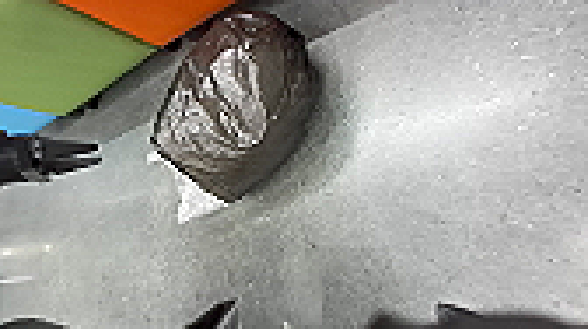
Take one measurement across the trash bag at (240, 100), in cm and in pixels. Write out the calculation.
True span ≈ 31.4 cm
Endpoints: (186, 174), (293, 31)
Apparent span = sqrt((293 - 186)^2 + (174 - 31)^2) = 179 px
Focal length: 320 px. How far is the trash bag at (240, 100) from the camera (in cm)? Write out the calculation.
Depth = focal length * true span / apparent span = 320 * 31.4 / 179 = 56.1 cm
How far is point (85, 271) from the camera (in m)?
1.12
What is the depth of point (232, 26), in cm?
54.0
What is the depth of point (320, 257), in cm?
62.2
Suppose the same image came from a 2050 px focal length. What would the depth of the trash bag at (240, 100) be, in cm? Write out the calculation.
Depth = focal length * true span / apparent span = 2050 * 31.4 / 179 = 359.6 cm
